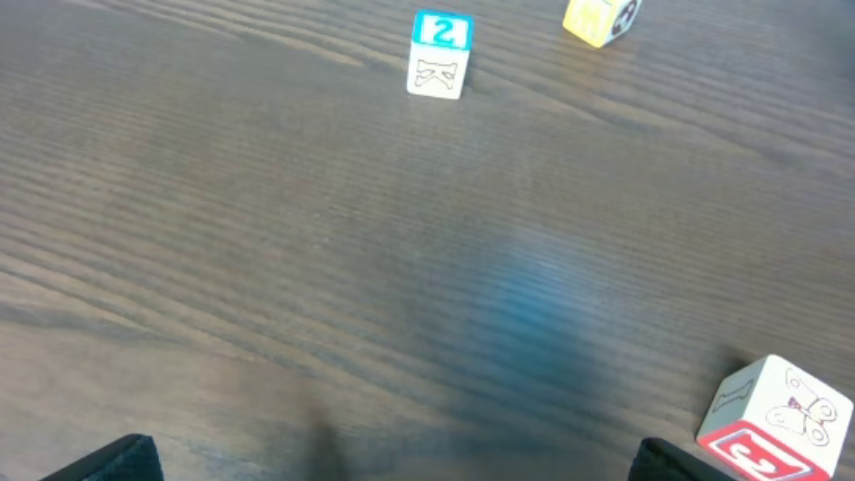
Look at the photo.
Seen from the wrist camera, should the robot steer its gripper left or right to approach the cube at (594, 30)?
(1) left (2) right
2
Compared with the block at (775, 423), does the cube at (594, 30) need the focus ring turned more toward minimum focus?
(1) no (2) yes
1
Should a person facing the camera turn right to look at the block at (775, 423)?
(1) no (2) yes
1
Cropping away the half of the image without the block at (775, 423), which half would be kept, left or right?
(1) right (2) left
1
